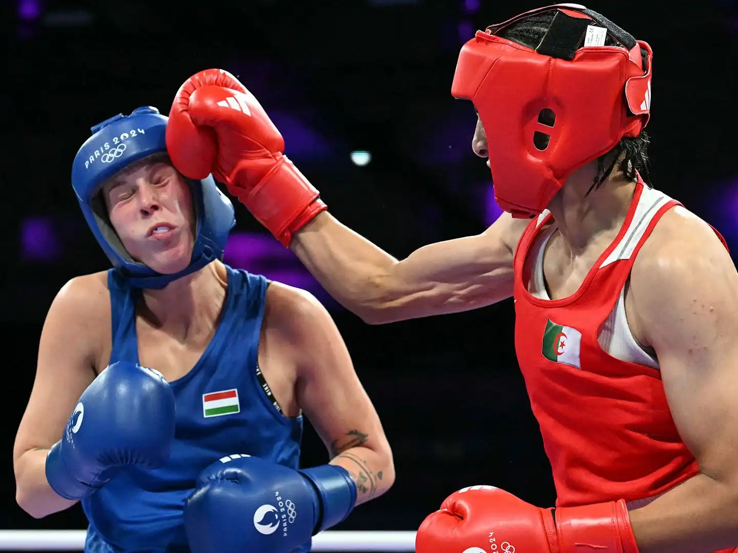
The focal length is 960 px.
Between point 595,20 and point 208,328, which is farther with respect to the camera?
point 208,328

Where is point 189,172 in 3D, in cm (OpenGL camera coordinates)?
(-36, 21, -195)

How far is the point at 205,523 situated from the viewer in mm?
1843

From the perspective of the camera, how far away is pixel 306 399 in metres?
2.15

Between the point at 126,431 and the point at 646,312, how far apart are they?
934 millimetres

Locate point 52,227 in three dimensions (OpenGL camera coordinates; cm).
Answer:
(-135, 21, -414)

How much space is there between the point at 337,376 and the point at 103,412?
0.56 meters

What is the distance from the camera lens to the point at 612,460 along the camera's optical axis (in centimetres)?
155

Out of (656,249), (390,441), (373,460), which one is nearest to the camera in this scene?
(656,249)

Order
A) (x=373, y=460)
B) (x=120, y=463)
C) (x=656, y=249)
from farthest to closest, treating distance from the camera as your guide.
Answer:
(x=373, y=460), (x=120, y=463), (x=656, y=249)

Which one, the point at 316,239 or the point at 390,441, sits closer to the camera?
the point at 316,239

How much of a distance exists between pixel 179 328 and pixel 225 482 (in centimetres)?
39

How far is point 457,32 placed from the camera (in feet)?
12.5

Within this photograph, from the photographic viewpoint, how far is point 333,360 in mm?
2132

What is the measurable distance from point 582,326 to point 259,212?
80 cm

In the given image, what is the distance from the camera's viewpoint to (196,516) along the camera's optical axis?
1864mm

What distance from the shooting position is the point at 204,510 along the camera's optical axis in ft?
6.05

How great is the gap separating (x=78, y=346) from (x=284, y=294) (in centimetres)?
45

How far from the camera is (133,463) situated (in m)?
1.82

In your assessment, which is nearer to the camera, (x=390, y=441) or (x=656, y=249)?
(x=656, y=249)

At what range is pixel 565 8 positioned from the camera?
160 cm

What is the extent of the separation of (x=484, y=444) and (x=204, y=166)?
7.64 ft

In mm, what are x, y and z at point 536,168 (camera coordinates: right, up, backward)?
(276, 179, -1569)
